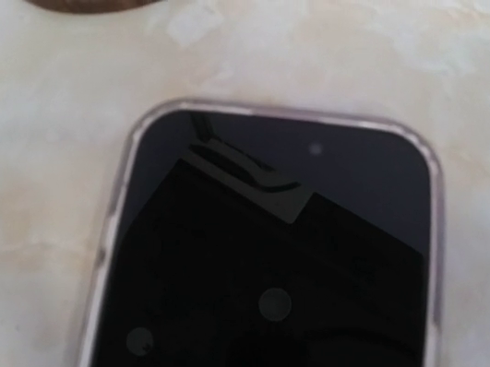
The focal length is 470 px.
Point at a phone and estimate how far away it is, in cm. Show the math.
Location: (264, 304)
Edges: (95, 269), (440, 281)
Apparent size = √((440 − 95)² + (281 − 269)²) = 345 px
Physical size ≈ 8.1 cm
Distance from the camera = focal length × physical size ÷ apparent size = 470 × 8.1 ÷ 345 = 11.0 cm
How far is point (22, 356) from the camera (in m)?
0.103
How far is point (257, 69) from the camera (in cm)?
12.7
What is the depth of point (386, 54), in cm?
12.8
